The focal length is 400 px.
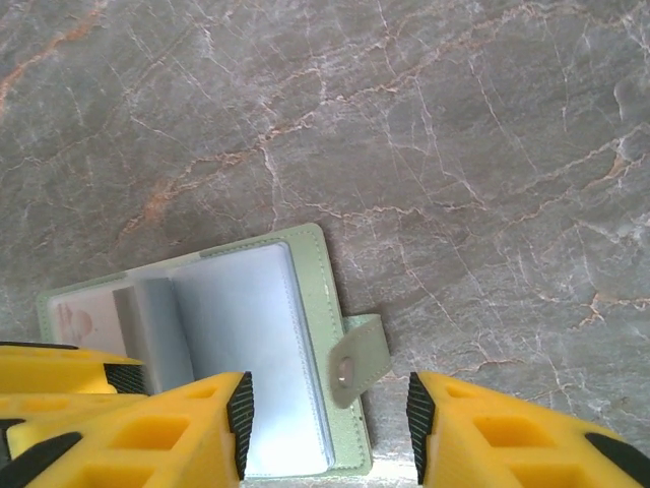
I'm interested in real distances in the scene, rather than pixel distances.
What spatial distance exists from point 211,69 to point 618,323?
198 mm

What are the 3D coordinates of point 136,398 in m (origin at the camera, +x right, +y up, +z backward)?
(-0.056, -0.046, -0.115)

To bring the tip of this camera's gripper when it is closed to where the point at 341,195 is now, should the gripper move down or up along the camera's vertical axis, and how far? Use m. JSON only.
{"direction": "up", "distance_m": 0.054}

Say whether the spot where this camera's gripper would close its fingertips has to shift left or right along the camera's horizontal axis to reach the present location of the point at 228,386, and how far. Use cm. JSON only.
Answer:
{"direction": "left", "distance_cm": 2.1}

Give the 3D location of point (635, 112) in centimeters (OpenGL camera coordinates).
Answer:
(11.1, 4.6, -14.2)

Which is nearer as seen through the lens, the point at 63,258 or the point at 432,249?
the point at 432,249

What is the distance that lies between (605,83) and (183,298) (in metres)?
0.196

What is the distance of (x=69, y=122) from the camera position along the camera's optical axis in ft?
0.666

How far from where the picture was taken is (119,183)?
0.644ft

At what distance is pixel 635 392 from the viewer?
144 mm

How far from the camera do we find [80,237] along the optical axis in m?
0.203

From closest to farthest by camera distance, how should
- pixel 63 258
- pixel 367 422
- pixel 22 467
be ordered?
pixel 22 467 < pixel 367 422 < pixel 63 258

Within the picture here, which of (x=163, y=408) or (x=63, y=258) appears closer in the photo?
(x=163, y=408)

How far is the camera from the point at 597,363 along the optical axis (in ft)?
0.481

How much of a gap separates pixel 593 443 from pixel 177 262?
0.566 ft

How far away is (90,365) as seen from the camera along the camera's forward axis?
5.83 inches

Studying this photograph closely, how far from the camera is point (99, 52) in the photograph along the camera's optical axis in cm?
19.8

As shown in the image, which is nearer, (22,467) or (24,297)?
(22,467)

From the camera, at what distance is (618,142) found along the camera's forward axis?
5.65 inches

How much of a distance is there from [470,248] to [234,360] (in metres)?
0.115

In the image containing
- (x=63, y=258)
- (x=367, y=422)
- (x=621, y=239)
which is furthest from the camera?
(x=63, y=258)

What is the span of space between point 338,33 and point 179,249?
12.1 cm

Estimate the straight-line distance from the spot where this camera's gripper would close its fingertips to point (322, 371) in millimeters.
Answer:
82

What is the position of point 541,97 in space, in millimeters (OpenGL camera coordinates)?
(81, 54, -149)

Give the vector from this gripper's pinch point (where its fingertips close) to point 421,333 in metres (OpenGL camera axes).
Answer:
(0.038, -0.003, -0.069)

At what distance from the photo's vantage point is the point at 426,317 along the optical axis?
0.162m

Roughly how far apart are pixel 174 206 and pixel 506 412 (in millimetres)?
165
